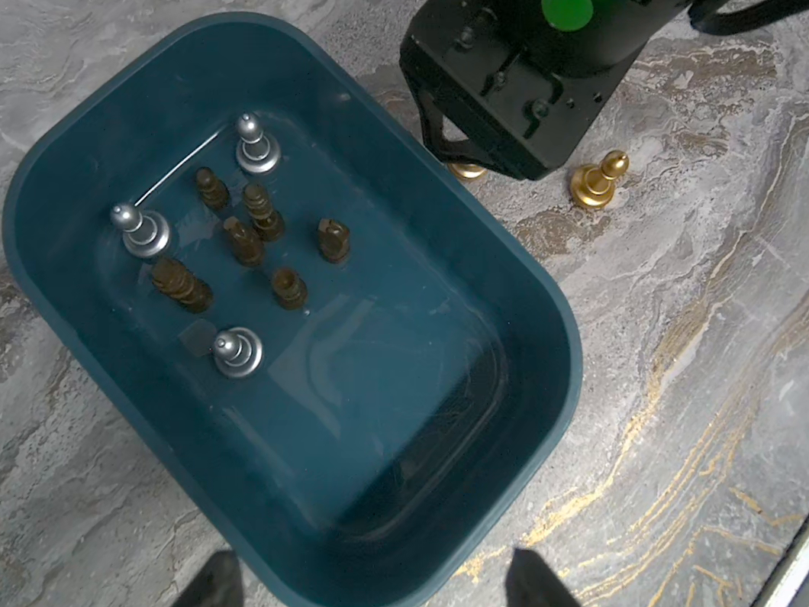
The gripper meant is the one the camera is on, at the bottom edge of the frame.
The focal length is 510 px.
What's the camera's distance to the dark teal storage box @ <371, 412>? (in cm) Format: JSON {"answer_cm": 26.4}
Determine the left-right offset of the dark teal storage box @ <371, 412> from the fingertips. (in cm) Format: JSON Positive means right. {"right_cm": -0.4}
